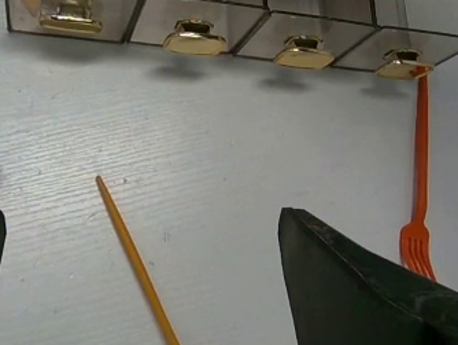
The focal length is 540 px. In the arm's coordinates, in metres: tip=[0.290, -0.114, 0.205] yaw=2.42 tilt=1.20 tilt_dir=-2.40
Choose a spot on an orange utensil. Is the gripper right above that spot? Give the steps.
Orange utensil: at (413, 235)
Spot straight below the gripper: (67, 278)
Error right in the image ~ 0.246 m
Error up in the image ~ 0.037 m
Image right, in the arm's axes = (cos(yaw), sin(yaw)) = (cos(2.42), sin(2.42)) = (-0.751, 0.661)
Image up, in the arm's axes = (-sin(yaw), cos(yaw)) = (-0.661, -0.751)
Move = error right * image right + error up * image up = 0.246 * (-0.751, 0.661) + 0.037 * (-0.661, -0.751) = (-0.209, 0.135) m
Target = tip + move = (0.290, -0.114) + (-0.209, 0.135) = (0.081, 0.021) m
Length of the move = sqrt((-0.209)**2 + 0.135**2) = 0.249 m
Lined up (within 0.02 m)? 0.249 >= 0.02, so no
